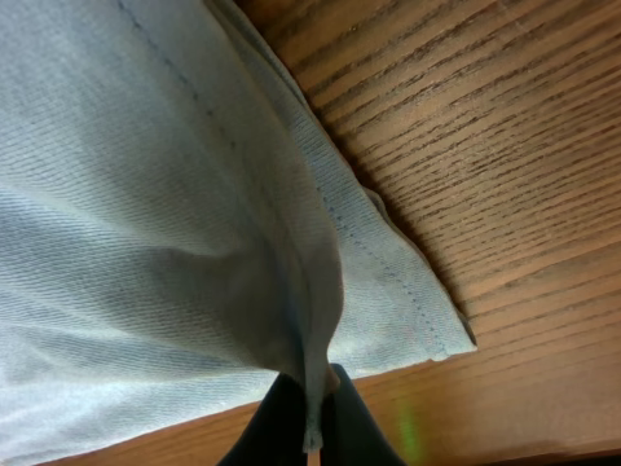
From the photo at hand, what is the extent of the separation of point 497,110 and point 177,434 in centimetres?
22.0

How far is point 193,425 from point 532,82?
0.21m

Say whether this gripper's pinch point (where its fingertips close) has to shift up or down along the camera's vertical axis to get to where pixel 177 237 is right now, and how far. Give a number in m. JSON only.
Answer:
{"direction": "up", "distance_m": 0.033}

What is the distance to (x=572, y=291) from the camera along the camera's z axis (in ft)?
0.42

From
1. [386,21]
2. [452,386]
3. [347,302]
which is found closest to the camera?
[386,21]

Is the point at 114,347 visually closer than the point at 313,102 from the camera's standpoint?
No

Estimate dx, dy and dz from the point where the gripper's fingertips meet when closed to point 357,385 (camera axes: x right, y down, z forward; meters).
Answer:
(0.020, 0.030, 0.082)

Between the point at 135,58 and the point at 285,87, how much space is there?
0.03 metres

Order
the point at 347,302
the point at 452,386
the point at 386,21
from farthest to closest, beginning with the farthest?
the point at 452,386 > the point at 347,302 > the point at 386,21

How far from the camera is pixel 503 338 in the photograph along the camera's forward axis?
149mm

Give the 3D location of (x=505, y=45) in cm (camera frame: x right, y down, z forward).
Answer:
(3.6, -3.4, 7.6)

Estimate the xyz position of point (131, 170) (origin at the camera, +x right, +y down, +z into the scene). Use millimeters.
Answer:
(-38, -13, 90)

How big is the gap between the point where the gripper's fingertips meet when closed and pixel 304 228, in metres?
0.04

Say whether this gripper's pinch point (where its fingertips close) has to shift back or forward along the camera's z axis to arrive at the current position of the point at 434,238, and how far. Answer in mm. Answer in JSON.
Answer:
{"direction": "forward", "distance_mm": 18}

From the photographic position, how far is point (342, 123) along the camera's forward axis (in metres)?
0.09

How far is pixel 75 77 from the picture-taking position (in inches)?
3.08

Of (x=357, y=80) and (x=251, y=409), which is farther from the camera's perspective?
(x=251, y=409)

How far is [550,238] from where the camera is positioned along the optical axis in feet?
0.37

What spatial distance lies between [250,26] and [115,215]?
53mm

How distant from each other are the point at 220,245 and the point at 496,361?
4.73 inches

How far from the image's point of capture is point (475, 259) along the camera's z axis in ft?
0.39

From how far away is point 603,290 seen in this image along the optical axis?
0.13 meters

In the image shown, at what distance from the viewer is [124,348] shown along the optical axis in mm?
141

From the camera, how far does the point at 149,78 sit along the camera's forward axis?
78 millimetres

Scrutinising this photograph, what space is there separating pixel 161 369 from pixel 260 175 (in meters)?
0.09

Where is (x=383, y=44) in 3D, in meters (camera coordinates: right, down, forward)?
(0.013, -0.035, 0.077)
